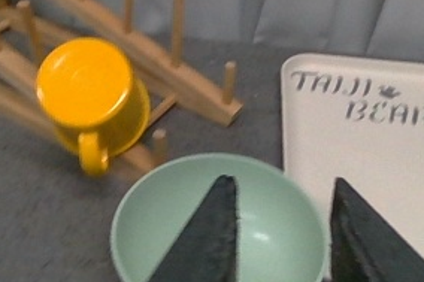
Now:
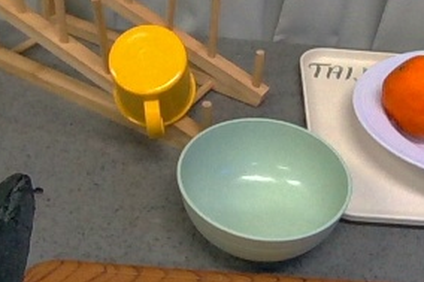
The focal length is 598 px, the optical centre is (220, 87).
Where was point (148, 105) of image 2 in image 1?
[84, 138]
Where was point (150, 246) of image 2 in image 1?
out of view
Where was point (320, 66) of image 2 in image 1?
[305, 75]
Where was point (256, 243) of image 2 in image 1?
out of view
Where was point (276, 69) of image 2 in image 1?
[254, 79]
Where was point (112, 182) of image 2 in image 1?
[44, 227]
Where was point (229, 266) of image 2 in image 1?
out of view
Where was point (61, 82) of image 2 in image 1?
out of view
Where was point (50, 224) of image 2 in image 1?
out of view
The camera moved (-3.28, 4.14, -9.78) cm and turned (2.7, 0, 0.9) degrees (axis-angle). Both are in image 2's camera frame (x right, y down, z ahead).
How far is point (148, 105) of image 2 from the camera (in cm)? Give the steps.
In image 1: (84, 138)
Lens distortion: small
Corrected for the turn = (84, 138) rotated by (-2.7, 0, -0.9) degrees = (84, 169)
Disparity in x = 84 - 148 = -64 px
Pixels from centre = 84 - 220 = -136 px
Depth = (focal length · move right - pixels from centre · move ahead) / disparity = (598 · (-3.28) - (-136) · (-9.78)) / (-64) = (-1961.44 - 1330.08) / (-64) = -3291.52 / (-64) = 51.4 cm
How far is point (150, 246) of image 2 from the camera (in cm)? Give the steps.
In image 1: out of view, so can't triangulate
Depth ≈ 47.1 cm
